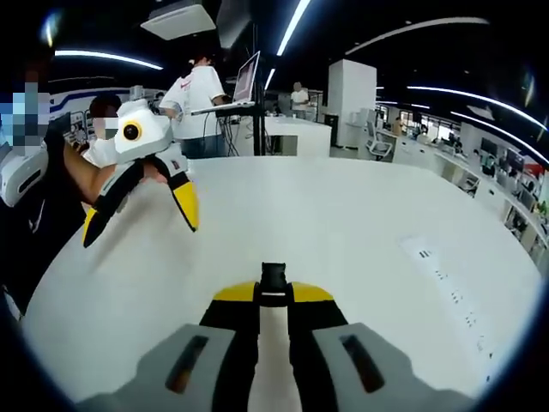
depth from camera for the point at column 402, row 213
Give it in centimeters. 27.9 cm
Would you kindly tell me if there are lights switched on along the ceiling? Yes, there are
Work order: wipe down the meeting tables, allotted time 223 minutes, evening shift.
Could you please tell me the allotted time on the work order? 223 minutes
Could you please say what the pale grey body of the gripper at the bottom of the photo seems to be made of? Probably plastic
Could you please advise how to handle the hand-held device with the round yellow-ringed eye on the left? Hold its body, avoid the yellow tips
